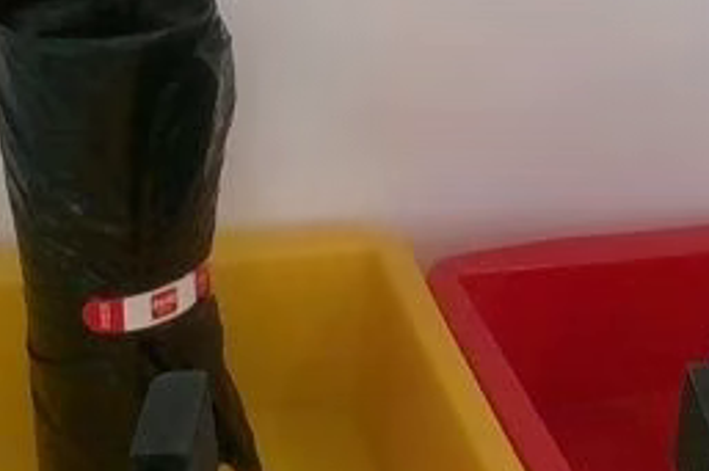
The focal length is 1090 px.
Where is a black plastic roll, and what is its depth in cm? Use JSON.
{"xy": [111, 53], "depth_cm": 23.1}
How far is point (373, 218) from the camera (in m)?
0.362
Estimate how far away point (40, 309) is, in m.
0.275
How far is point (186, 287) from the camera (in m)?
0.278
